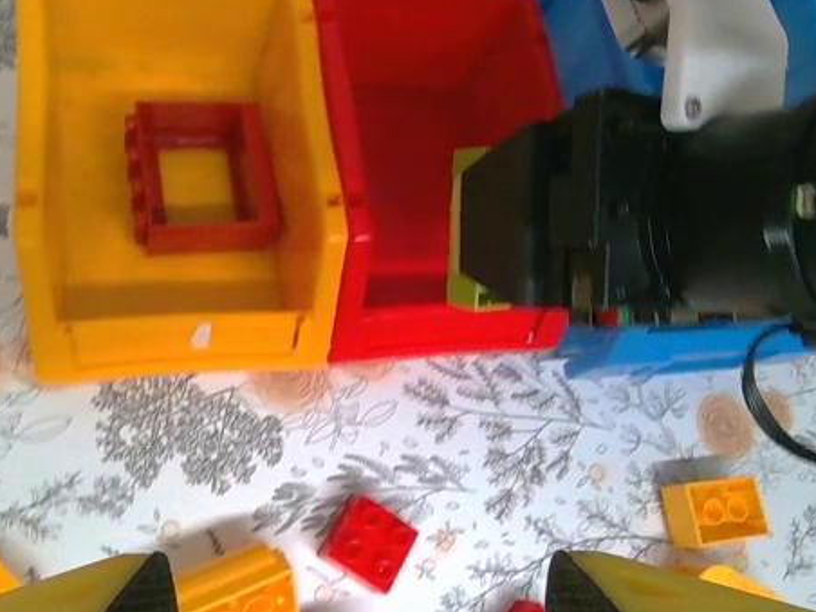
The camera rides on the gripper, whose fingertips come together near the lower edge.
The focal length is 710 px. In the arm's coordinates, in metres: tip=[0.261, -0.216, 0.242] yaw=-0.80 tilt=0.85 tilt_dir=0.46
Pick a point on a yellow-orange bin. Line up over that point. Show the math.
Yellow-orange bin: pixel (42, 165)
Going straight down, the gripper lands at: (188, 582)
Offset right in the image ≈ -0.068 m
Offset up in the image ≈ 0.141 m
Image right, in the arm's axes = (cos(yaw), sin(yaw)) = (cos(-0.80), sin(-0.80)) = (0.697, -0.717)
Image up, in the arm's axes = (-sin(yaw), cos(yaw)) = (0.717, 0.697)
Move = offset right × image right + offset up × image up = -0.068 × (0.697, -0.717) + 0.141 × (0.717, 0.697) = (0.054, 0.147) m
New position = tip + move = (0.261, -0.216) + (0.054, 0.147) = (0.315, -0.069) m
Distance to move = √(0.054² + 0.147²) = 0.157 m
Lined up before moving (within 0.02 m)? 0.157 ≥ 0.02, so no
